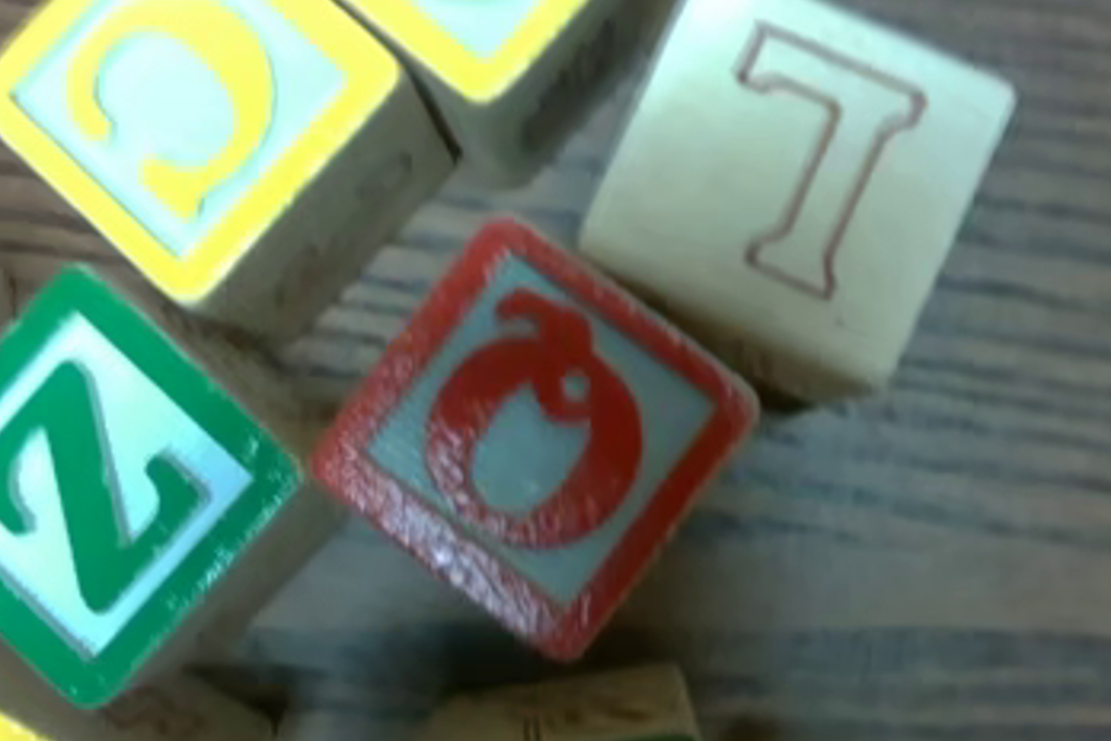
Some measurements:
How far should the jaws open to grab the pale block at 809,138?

2.9 cm or so.

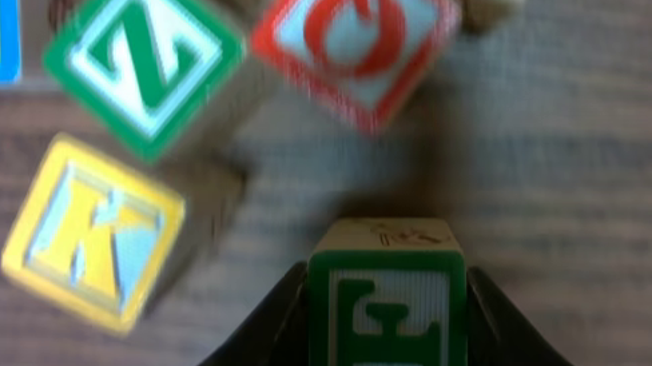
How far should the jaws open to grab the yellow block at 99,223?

3.0 cm or so.

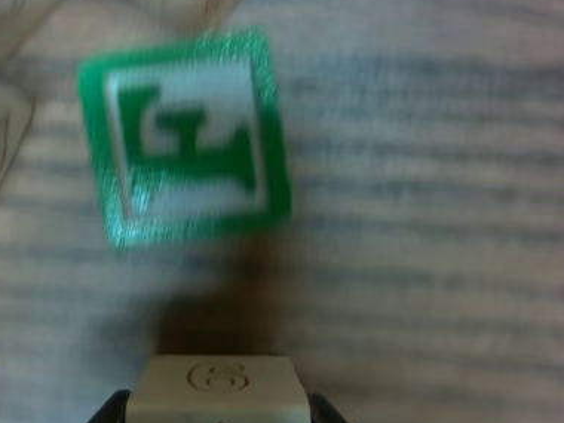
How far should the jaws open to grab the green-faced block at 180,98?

2.9 cm or so.

